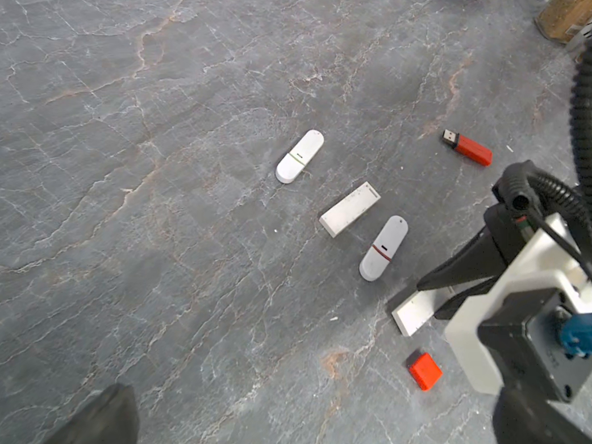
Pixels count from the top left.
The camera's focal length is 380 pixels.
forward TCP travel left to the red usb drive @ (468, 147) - 29.1 cm.
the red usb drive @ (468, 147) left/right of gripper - Right.
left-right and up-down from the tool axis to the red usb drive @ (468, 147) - Right by 15.4 cm; down by 5.3 cm.
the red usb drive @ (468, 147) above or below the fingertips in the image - Above.
